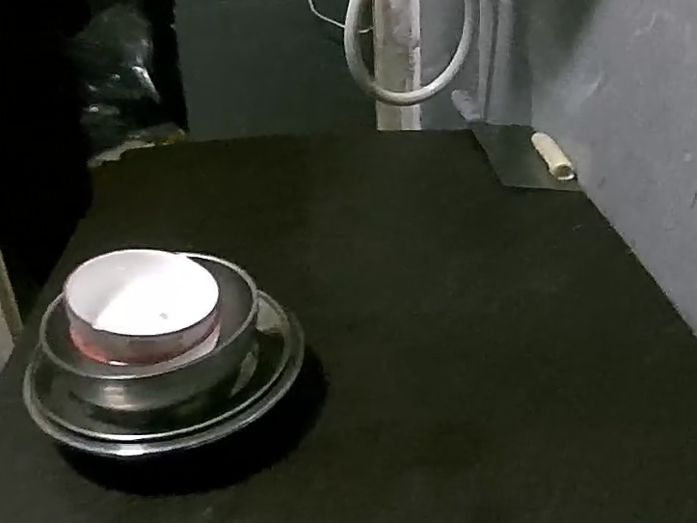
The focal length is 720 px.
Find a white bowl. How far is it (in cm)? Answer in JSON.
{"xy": [141, 306], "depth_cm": 37.7}
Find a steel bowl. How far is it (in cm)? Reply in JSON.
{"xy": [119, 388], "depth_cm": 36.1}
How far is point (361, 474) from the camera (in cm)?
36.6
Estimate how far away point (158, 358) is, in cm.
36.8
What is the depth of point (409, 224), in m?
0.596
